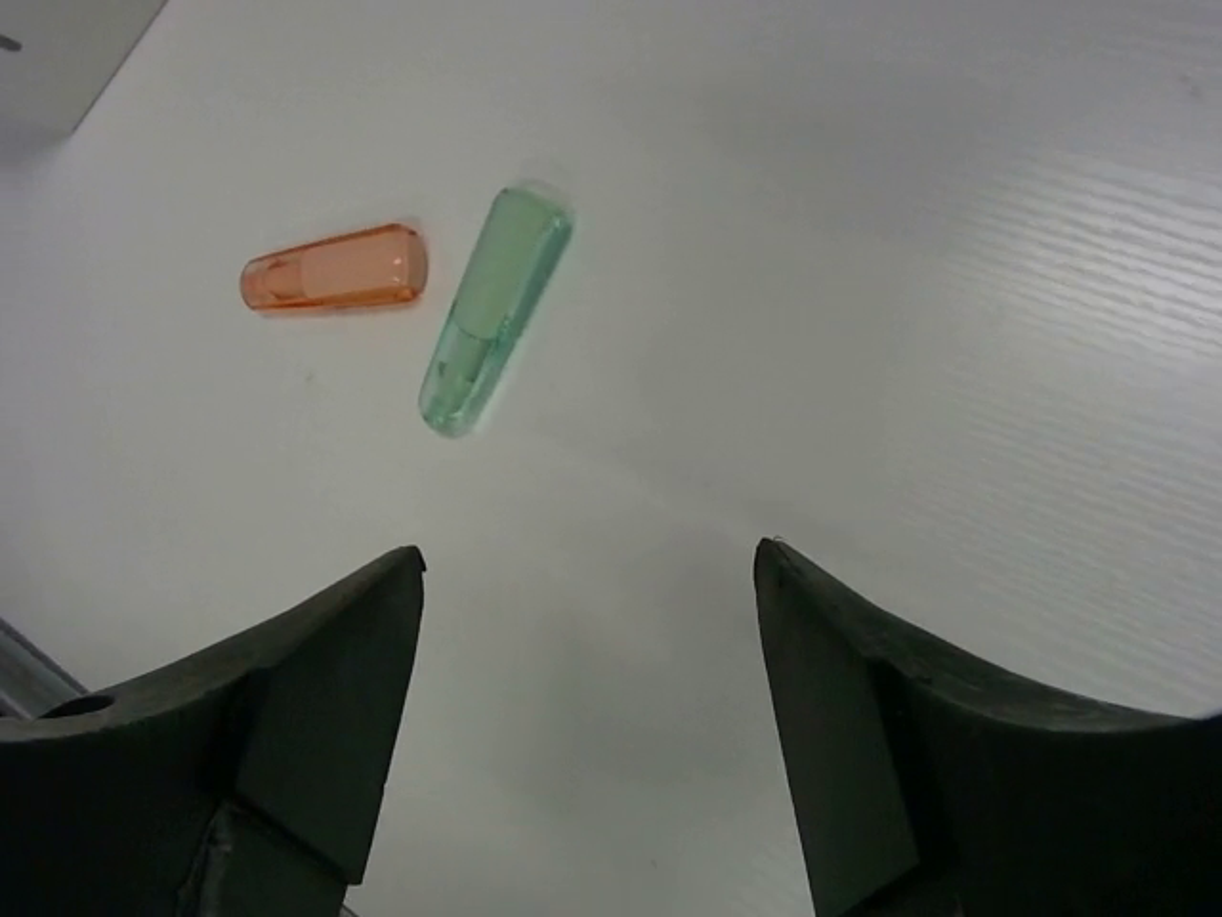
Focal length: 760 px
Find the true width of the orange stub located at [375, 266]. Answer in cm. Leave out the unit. 2.4
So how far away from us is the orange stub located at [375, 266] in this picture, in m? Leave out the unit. 0.263
